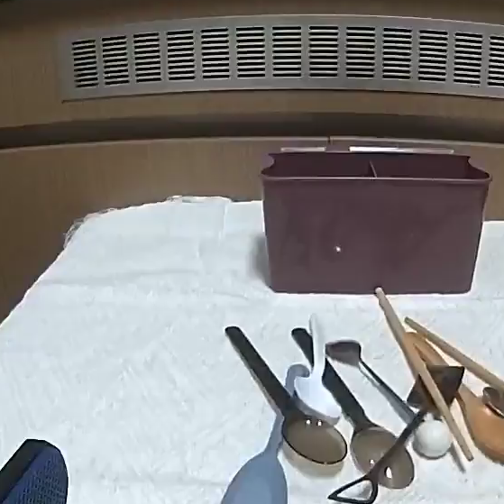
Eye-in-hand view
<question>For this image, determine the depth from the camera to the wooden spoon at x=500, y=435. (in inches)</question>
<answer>12.3 inches</answer>
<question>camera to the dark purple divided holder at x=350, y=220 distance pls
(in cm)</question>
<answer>44.1 centimeters</answer>
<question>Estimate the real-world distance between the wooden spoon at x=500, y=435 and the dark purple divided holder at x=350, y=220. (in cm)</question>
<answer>20.8 centimeters</answer>
